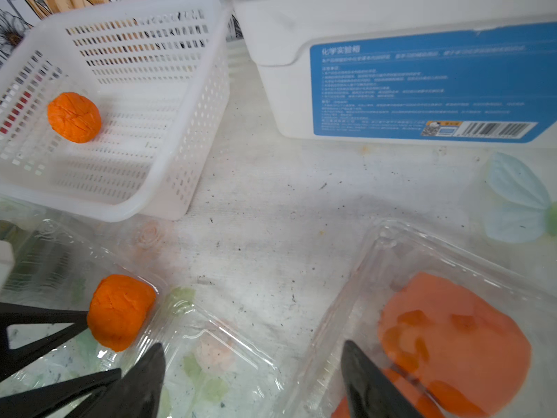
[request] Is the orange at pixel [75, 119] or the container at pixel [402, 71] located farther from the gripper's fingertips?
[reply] the orange
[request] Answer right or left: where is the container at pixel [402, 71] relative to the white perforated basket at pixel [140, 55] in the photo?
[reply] right
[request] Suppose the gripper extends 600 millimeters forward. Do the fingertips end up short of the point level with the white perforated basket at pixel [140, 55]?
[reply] no
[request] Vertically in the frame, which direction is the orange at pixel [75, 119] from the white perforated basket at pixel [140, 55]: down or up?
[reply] down
